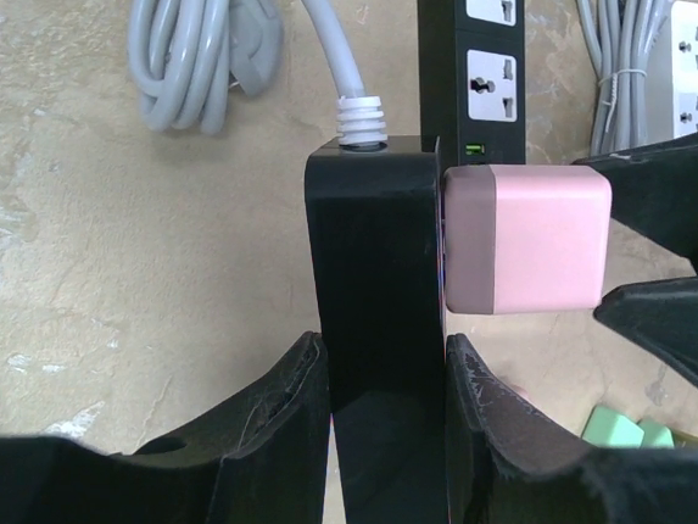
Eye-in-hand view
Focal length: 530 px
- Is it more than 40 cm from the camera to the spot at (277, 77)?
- No
